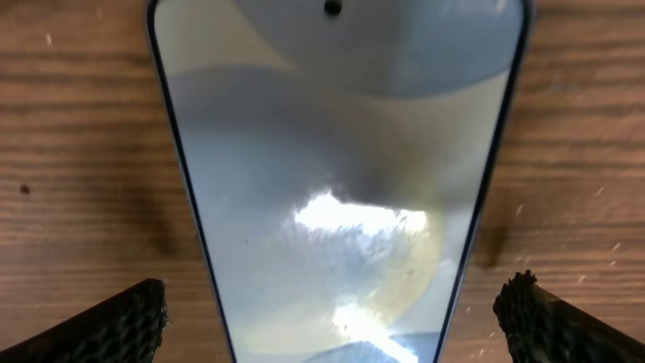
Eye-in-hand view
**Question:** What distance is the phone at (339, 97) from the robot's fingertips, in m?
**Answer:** 0.057

